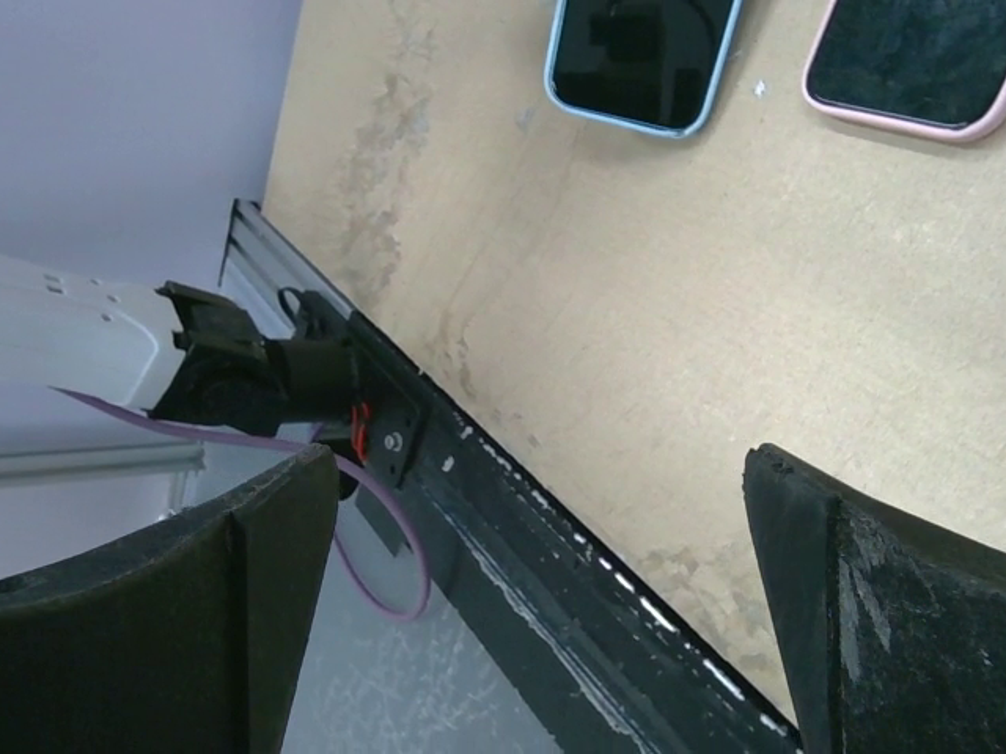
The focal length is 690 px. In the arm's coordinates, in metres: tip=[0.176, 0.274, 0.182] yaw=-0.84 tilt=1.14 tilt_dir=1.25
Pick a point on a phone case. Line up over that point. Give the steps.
Phone case: pixel (964, 134)
Going straight down, the gripper lands at: (862, 431)
Gap right in the image ~ 0.041 m
Gap up in the image ~ 0.103 m
Image right, in the arm's axes = (cos(yaw), sin(yaw)) = (cos(-0.84), sin(-0.84)) = (0.667, -0.745)
Image up, in the arm's axes = (-sin(yaw), cos(yaw)) = (0.745, 0.667)
Move = gap right * image right + gap up * image up = 0.041 * (0.667, -0.745) + 0.103 * (0.745, 0.667) = (0.104, 0.038) m
Target = tip + move = (0.176, 0.274) + (0.104, 0.038) = (0.280, 0.312) m
Length of the move = sqrt(0.104**2 + 0.038**2) = 0.111 m
Lined up before moving (within 0.02 m)? 0.111 >= 0.02, so no
